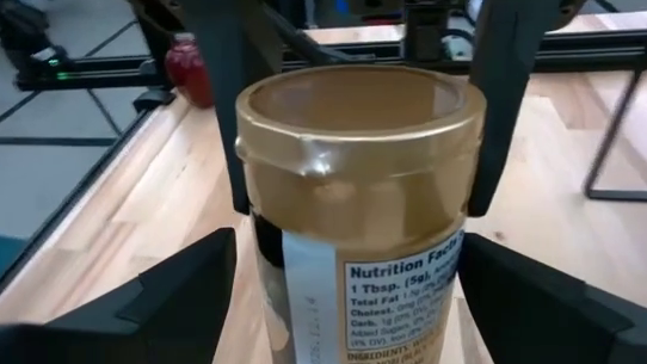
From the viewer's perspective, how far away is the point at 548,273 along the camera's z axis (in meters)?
0.081

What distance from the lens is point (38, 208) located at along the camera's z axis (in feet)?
5.076

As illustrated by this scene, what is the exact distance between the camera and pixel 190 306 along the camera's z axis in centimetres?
7.4

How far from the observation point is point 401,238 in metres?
0.084

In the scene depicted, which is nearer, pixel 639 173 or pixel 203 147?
pixel 639 173

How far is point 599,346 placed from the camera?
0.062 meters

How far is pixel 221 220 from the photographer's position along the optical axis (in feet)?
1.164

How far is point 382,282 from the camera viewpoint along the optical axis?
90 mm

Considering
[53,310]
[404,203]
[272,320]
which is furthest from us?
[53,310]

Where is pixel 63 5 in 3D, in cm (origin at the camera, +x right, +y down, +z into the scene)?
(-265.6, -180.6, 384.6)

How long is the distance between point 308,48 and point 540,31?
44.9 cm

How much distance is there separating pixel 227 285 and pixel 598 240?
311 millimetres

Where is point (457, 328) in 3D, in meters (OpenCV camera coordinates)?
(0.089, 0.097, 0.258)

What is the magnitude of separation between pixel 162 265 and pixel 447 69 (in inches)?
19.29

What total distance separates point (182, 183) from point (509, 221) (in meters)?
0.312

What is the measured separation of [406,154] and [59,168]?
2084 millimetres

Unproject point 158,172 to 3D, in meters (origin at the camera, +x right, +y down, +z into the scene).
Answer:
(-0.181, -0.010, 0.417)

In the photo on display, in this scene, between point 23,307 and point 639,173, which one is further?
point 639,173

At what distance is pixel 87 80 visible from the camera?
0.602 metres

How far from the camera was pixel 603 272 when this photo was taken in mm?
279

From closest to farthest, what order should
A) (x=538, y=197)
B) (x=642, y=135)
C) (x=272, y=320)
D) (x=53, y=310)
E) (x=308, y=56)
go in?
(x=272, y=320) → (x=53, y=310) → (x=538, y=197) → (x=642, y=135) → (x=308, y=56)

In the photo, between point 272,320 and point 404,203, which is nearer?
point 404,203

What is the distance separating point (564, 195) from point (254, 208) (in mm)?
330
